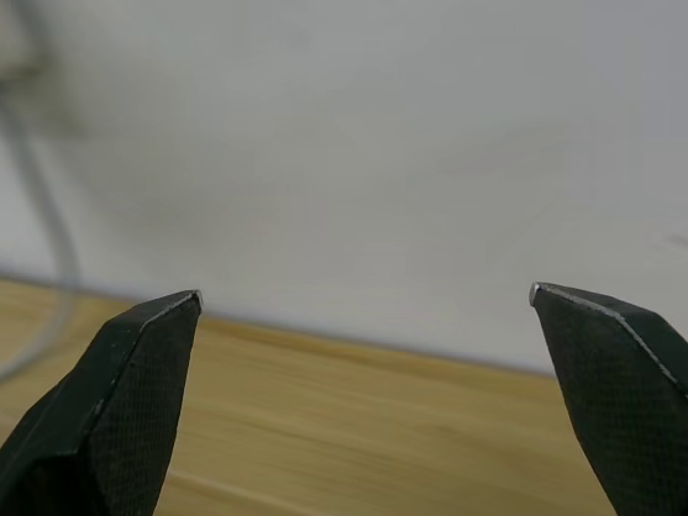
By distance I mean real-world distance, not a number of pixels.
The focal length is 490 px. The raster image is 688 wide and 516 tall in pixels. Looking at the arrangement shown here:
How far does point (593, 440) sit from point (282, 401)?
9.18 inches

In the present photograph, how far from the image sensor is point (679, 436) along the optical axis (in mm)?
63

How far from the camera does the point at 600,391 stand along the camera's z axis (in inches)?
3.15

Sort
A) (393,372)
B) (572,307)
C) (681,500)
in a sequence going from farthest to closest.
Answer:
(393,372) → (572,307) → (681,500)

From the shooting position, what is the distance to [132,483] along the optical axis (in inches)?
2.62

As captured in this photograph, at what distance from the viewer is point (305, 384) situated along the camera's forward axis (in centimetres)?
30.3

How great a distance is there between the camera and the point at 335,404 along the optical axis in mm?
290

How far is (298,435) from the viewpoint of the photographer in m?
0.276

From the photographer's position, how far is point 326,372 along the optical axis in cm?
30.8

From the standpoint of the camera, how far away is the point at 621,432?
0.074 meters

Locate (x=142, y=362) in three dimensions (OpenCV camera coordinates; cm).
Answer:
(-3.0, 1.6, 7.1)

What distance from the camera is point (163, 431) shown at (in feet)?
0.256

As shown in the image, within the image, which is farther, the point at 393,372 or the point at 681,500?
the point at 393,372

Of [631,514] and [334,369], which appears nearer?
[631,514]

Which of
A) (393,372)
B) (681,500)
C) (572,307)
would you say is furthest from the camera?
(393,372)

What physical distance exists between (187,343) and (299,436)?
0.201m

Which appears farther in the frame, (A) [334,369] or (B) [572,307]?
(A) [334,369]

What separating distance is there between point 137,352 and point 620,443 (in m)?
0.074

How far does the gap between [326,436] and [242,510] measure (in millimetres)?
58

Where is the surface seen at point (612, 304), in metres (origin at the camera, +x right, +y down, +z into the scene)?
(0.045, 0.008, 0.082)

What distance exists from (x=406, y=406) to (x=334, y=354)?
59mm

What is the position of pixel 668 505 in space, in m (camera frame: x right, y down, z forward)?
(0.043, 0.033, 0.065)

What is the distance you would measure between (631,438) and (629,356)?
1.2 centimetres
